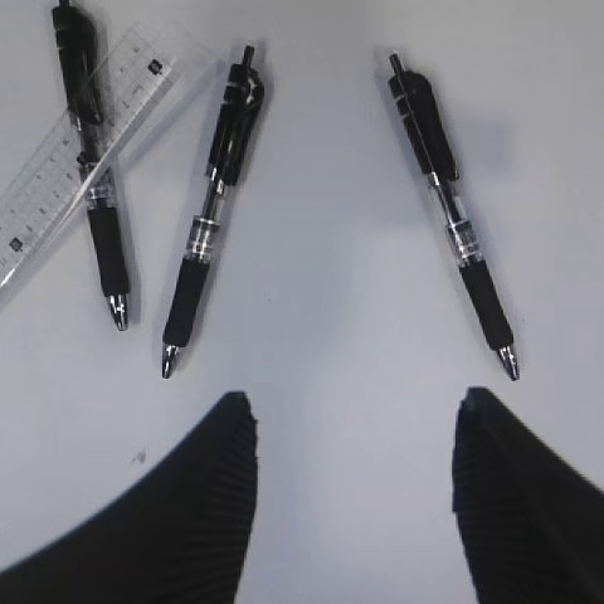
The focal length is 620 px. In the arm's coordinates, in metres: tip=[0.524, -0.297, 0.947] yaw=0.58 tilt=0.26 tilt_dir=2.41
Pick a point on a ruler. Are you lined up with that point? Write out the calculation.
Ruler: pixel (136, 74)
Spot straight below the gripper: (367, 273)
Gap right in the image ≈ -0.094 m
Gap up in the image ≈ 0.084 m
Image right, in the arm's axes = (cos(yaw), sin(yaw)) = (cos(0.58), sin(0.58)) = (0.836, 0.548)
Image up, in the arm's axes = (-sin(yaw), cos(yaw)) = (-0.548, 0.836)
Move = gap right × image right + gap up × image up = -0.094 × (0.836, 0.548) + 0.084 × (-0.548, 0.836) = (-0.125, 0.019) m
Target = tip + move = (0.524, -0.297) + (-0.125, 0.019) = (0.399, -0.278) m
Distance to move = √((-0.125)² + 0.019²) = 0.126 m
Lined up (within 0.02 m)? 0.126 ≥ 0.02, so no
